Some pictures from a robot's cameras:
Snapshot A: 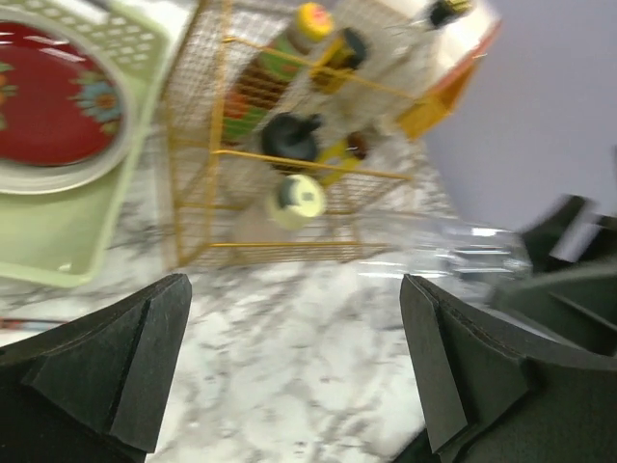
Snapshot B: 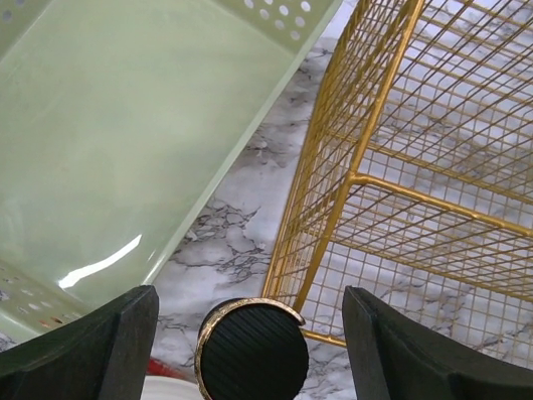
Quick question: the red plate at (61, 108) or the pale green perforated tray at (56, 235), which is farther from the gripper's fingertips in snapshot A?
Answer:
The red plate
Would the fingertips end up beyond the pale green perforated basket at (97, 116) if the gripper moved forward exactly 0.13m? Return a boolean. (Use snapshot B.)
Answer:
False
